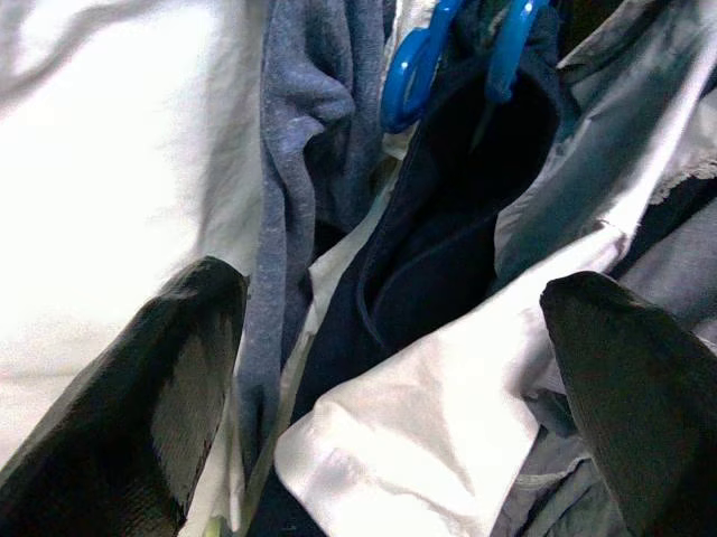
Give me the depth of the grey-blue cloth @ [296, 168].

Along the camera's viewing axis, the grey-blue cloth @ [296, 168] is 18.5 centimeters out.

Is pixel [633, 389] out past 3.4 centimeters from the camera? Yes or no?

Yes

In this image, which is closer: pixel [596, 115] or pixel [638, 421]?

Weighing pixel [596, 115] against pixel [638, 421] for camera distance, the nearer is pixel [638, 421].

need distance pixel [215, 335] to the grey-blue cloth @ [296, 168]

From pixel [215, 335] to the grey-blue cloth @ [296, 168] it is 11.5 centimeters.

Can you tell how far pixel [215, 335] is from the camera?

Pixel [215, 335] is at a depth of 8.2 centimeters.

Out of pixel [160, 124] and pixel [264, 73], which is closer in?

Checking pixel [160, 124] against pixel [264, 73], the one with less depth is pixel [264, 73].

What is the Euclidean distance between pixel [596, 115] and pixel [633, 389]?

The real-world distance between pixel [596, 115] and pixel [633, 389] is approximately 23.4 centimeters.

